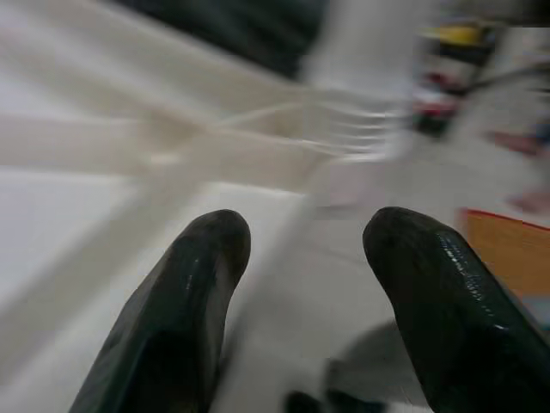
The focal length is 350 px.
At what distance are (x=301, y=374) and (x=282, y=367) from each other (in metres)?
0.048

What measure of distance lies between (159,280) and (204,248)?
1.2cm

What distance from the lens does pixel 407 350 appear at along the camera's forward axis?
7.5 centimetres

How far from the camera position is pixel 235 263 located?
8.6 centimetres

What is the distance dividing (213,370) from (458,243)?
5.6cm

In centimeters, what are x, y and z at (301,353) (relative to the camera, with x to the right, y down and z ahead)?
(5.8, 35.9, 84.5)

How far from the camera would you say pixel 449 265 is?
65 millimetres

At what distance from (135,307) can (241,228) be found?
0.123 ft

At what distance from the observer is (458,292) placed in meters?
0.061

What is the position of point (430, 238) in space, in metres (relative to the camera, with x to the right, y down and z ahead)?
(0.032, 0.007, 0.072)

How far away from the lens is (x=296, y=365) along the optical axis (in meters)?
0.834

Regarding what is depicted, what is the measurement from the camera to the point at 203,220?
0.086 m

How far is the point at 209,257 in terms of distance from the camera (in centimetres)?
7.0

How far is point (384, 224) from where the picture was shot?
0.093 meters

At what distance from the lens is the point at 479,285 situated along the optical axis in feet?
0.199

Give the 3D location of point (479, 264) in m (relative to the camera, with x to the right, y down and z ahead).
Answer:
(0.038, 0.011, 0.065)

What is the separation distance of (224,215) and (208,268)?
0.025 metres
